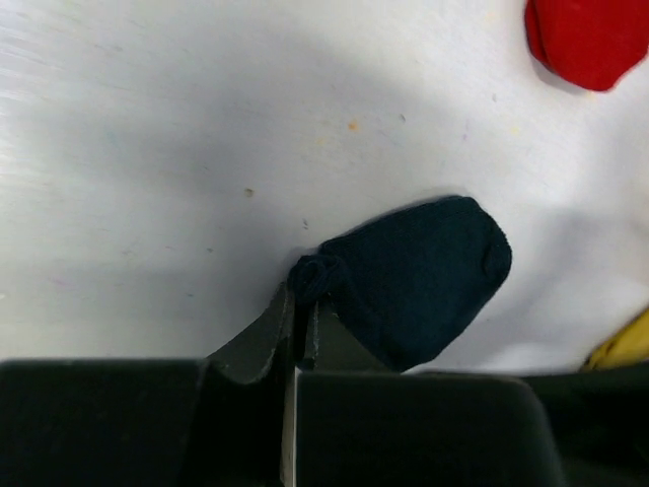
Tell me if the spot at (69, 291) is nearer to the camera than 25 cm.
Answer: yes
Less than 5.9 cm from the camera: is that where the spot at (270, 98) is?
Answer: no
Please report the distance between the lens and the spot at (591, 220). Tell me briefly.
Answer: Roughly 26 cm from the viewpoint.
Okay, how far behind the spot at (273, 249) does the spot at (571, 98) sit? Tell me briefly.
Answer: 5 cm, approximately.
